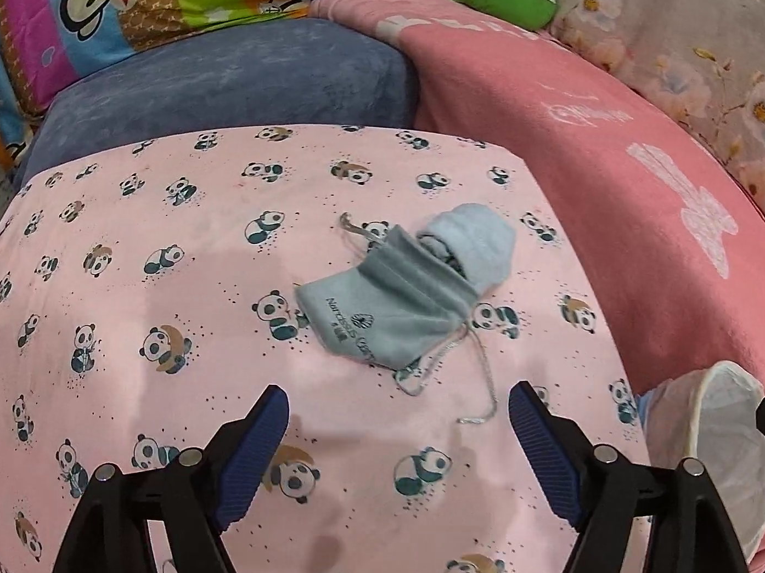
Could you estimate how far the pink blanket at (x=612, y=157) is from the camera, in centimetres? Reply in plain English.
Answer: The depth is 31.9 cm.
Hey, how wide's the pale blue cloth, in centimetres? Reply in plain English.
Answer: 5.8 cm wide.
